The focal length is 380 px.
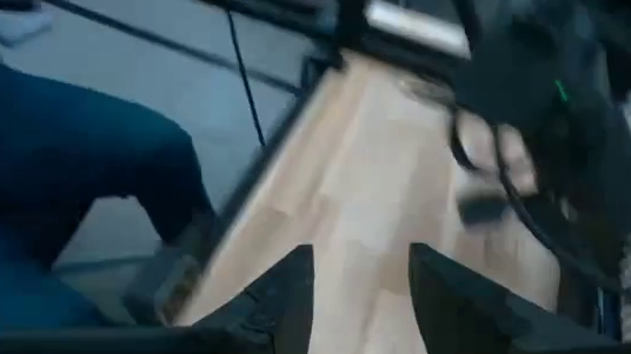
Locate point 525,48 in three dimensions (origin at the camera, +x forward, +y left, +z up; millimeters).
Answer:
(211, -118, 72)

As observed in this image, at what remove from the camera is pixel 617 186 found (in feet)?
0.83

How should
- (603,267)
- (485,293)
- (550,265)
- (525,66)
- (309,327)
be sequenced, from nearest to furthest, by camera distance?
(485,293), (309,327), (525,66), (603,267), (550,265)

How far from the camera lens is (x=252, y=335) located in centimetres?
5.6

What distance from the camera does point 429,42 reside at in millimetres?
566

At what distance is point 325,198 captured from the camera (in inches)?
14.74

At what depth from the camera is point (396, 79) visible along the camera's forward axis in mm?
522

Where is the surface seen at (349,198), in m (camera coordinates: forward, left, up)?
(0.379, -0.034, -0.021)

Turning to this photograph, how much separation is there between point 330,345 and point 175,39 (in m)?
1.52

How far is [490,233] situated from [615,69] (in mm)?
179

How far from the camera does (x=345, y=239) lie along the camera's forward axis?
346 mm

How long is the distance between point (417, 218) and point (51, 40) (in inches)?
62.72

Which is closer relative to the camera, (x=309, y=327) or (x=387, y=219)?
(x=309, y=327)

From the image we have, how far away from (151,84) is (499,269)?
1309 mm

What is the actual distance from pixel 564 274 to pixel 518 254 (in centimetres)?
4.4

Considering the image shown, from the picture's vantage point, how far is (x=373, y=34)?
562 millimetres

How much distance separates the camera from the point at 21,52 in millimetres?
1363

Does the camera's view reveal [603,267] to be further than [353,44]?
No

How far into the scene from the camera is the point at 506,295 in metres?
0.07

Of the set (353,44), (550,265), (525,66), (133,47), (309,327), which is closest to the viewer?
(309,327)

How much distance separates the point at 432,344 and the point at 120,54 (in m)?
1.61

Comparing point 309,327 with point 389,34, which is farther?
point 389,34

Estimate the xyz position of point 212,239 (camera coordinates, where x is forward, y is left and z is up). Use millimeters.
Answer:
(323, 87, -53)
